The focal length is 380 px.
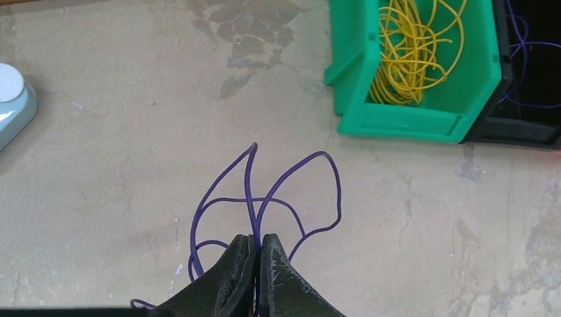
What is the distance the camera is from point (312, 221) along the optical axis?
0.31m

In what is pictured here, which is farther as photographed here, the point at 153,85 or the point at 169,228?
the point at 153,85

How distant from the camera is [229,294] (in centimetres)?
8.4

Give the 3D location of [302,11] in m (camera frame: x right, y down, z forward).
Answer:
(0.020, -0.134, 0.354)

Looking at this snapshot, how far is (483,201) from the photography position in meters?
0.37

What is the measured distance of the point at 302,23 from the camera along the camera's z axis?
0.35 meters

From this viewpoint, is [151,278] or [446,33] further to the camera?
[446,33]

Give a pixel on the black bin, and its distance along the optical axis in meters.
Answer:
(529, 127), 0.353 meters

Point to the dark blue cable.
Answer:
[247,182]

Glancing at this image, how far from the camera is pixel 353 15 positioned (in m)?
0.31

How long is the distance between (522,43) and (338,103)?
0.725 ft

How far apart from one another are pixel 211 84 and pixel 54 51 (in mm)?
116

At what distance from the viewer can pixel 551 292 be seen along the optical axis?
1.224 ft

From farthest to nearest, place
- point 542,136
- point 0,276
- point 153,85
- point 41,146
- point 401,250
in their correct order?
point 542,136 → point 401,250 → point 153,85 → point 41,146 → point 0,276

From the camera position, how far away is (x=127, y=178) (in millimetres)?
275

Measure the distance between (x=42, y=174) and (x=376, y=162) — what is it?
266 mm

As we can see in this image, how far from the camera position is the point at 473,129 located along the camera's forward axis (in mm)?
333

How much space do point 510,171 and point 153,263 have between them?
358 millimetres

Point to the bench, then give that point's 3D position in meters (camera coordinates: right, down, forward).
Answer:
(59,219), at (-0.152, 0.042, 0.255)

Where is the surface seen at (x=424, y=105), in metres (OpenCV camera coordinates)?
(0.139, -0.050, 0.367)

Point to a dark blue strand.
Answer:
[556, 48]
